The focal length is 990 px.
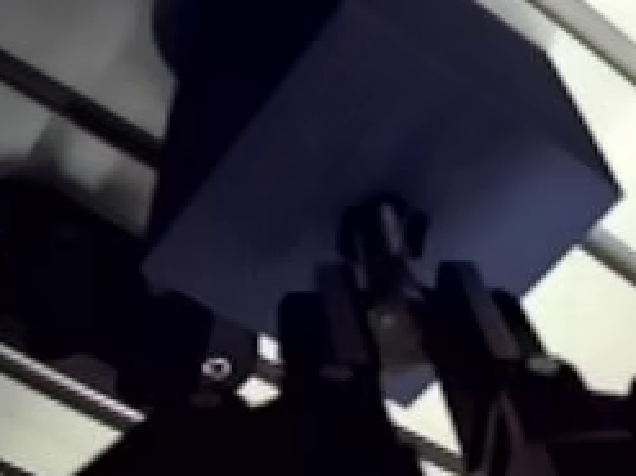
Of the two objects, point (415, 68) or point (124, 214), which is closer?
point (415, 68)

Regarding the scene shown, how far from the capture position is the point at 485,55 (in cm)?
20.8

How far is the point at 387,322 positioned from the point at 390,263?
0.013m

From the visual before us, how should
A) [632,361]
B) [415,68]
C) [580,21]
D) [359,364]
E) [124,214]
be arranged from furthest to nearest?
1. [632,361]
2. [124,214]
3. [580,21]
4. [415,68]
5. [359,364]

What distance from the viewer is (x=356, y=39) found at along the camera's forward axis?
0.181m

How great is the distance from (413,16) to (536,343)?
0.073m

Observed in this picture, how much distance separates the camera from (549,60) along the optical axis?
252mm

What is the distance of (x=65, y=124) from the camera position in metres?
0.268

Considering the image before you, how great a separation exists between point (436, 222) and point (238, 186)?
0.041 meters

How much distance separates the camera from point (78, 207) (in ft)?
0.927

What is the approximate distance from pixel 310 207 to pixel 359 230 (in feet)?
0.036

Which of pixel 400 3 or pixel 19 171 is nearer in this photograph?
pixel 400 3

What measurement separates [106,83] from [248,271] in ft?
0.272

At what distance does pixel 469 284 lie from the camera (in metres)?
0.168

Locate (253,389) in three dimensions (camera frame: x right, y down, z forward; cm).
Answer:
(-2.1, 5.1, 32.7)

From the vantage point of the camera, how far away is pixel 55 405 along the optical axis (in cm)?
33.0

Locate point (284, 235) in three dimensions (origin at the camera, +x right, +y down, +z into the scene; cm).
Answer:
(-0.7, -0.1, 20.3)

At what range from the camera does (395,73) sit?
7.28 inches

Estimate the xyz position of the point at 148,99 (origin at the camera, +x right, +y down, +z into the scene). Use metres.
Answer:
(-0.046, -0.038, 0.264)

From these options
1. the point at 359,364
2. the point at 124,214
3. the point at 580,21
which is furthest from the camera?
the point at 124,214

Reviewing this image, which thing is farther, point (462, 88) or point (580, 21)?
point (580, 21)

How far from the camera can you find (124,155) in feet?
0.901
